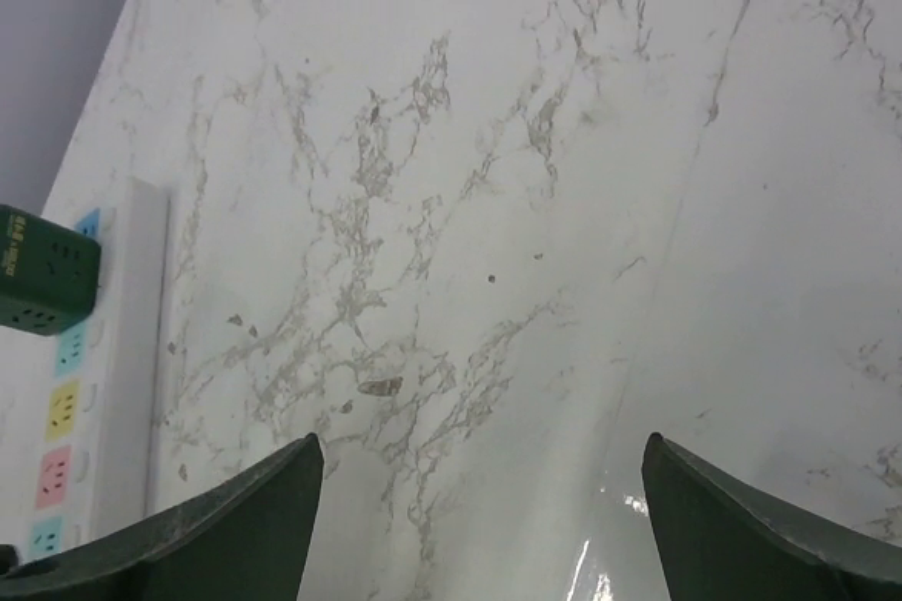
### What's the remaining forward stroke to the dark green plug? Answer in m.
~0.204 m

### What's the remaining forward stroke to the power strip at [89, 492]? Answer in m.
~0.083 m

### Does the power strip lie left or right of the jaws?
left

